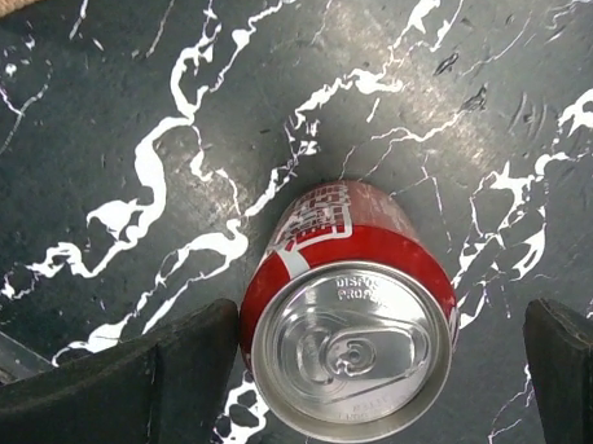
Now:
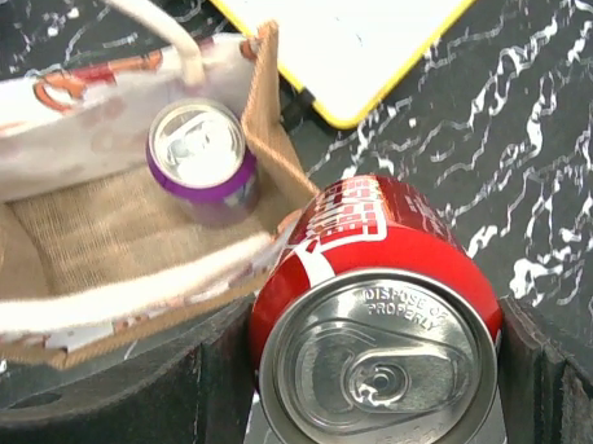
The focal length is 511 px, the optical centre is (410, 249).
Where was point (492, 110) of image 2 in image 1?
out of view
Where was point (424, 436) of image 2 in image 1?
moved
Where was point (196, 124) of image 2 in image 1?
out of view
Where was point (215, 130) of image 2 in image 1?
out of view
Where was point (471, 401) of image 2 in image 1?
moved
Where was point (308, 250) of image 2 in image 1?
moved
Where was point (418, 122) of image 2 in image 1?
out of view
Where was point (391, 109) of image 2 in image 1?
out of view
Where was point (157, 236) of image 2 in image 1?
out of view
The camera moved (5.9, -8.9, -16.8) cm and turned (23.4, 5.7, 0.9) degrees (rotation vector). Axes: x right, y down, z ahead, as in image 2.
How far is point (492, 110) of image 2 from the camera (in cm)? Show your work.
In image 1: out of view, so can't triangulate
Estimated depth ≈ 48.4 cm
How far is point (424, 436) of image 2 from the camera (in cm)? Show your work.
In image 1: it moved, so can't triangulate
Estimated depth ≈ 11.8 cm
